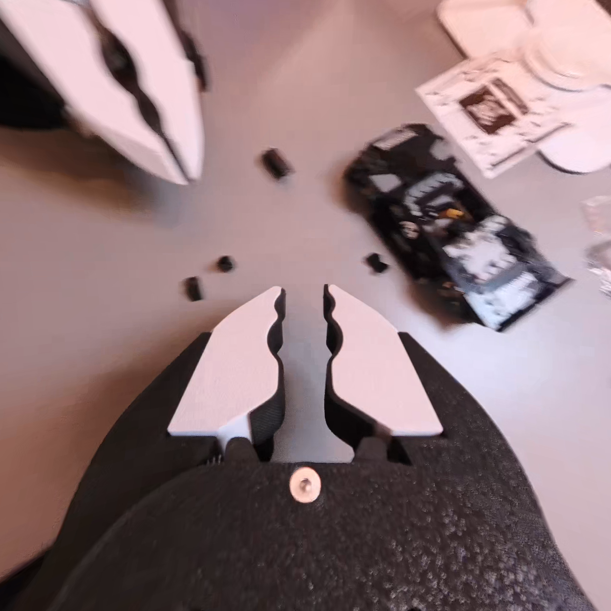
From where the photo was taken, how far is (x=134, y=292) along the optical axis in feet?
0.594

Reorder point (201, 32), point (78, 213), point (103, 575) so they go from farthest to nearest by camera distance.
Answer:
point (201, 32) > point (78, 213) > point (103, 575)

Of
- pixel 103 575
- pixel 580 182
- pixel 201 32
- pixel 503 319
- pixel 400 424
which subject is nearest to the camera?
pixel 103 575

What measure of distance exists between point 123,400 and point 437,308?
222 mm

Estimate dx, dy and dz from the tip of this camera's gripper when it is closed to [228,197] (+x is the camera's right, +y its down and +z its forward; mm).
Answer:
(-61, -77, 58)

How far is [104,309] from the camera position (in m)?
0.177

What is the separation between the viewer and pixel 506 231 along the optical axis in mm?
175

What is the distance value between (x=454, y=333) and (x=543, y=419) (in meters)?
0.079

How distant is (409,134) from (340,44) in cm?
14.6

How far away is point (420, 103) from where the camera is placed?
233 millimetres

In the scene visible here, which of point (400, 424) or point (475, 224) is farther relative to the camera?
point (475, 224)

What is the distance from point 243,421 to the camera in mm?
65

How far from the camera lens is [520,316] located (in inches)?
6.19

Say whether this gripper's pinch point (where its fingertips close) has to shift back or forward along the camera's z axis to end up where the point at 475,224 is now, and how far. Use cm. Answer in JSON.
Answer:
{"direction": "forward", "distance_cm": 2.6}

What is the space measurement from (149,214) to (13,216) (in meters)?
0.098

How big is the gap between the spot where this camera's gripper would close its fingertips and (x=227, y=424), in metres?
0.091

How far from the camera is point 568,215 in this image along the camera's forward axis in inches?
8.33

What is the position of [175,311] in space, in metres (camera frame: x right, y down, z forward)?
(-0.091, 0.004, 0.179)

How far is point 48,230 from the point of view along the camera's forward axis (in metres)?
0.189

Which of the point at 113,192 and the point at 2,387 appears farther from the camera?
the point at 113,192

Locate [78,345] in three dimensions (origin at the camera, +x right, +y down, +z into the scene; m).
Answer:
(-0.151, 0.027, 0.171)

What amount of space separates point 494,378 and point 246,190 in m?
0.229

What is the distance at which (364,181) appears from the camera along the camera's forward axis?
18.7cm

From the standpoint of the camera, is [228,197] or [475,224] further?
[228,197]

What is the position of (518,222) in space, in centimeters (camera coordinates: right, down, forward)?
(17.3, -6.7, 20.8)

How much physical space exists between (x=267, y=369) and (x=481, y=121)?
28.9 centimetres

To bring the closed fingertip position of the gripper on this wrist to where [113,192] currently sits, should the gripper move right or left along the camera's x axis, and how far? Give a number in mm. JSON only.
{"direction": "left", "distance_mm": 149}
